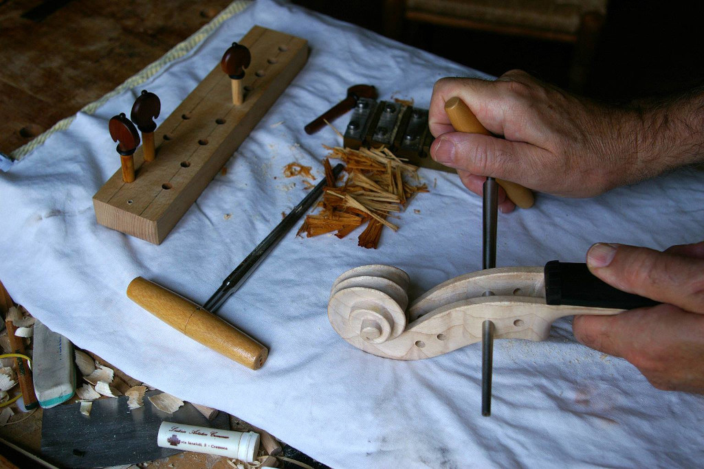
1. Guess how far the t-handle tool at 487,237 is from the lens. (in m) Reply in plain English.
0.513m from the camera.
2. What is the depth value of the glue tube at 209,441 (m)? Reply in plain English.
Depth: 0.479m.
3. The surface at 557,283 nearer to the lens than the metal rod at 265,247? (yes/no)
Yes.
4. Depth estimate for the wooden peg-holding block at 199,140, please. (in m) Reply in plain English.
Close to 0.580m.
